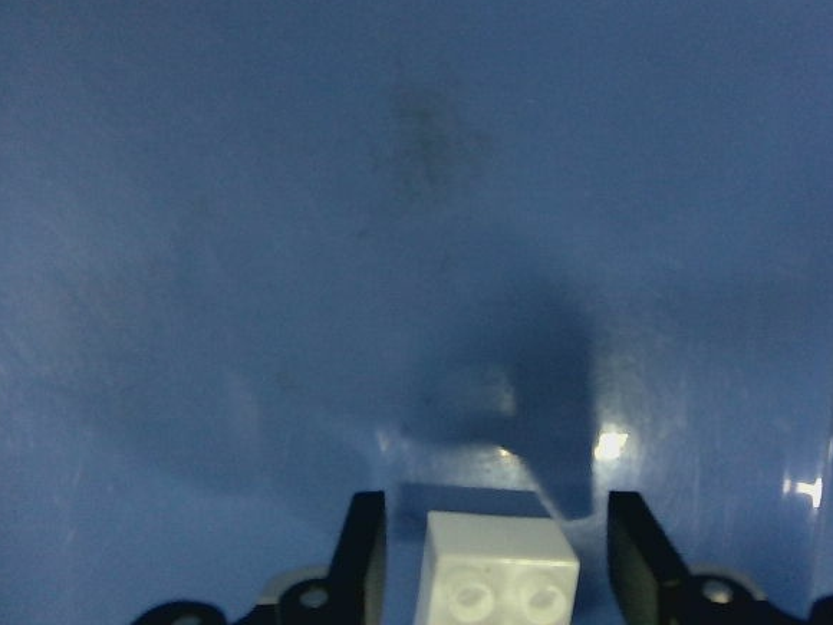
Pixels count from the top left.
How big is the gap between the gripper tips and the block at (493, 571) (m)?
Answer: Around 0.014 m.
